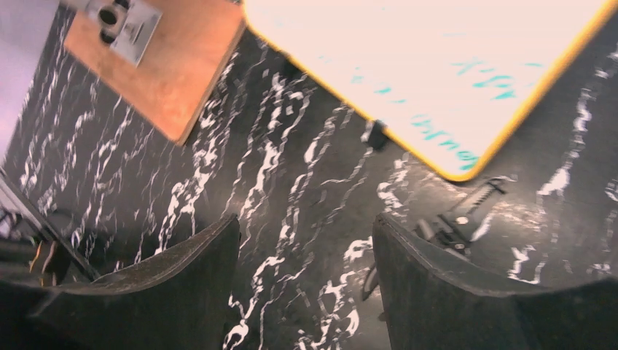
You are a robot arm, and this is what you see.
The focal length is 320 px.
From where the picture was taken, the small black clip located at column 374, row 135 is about 0.347 m away.
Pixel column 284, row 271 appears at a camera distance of 0.379 m.
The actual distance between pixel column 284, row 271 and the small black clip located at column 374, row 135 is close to 0.191 m.
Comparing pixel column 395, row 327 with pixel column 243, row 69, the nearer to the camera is pixel column 395, row 327.
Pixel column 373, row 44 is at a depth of 0.280 m.
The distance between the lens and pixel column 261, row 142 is 0.417 m.
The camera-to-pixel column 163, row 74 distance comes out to 0.502 m.
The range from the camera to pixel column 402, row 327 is 0.102 m.
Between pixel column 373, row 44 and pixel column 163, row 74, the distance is 0.369 m.
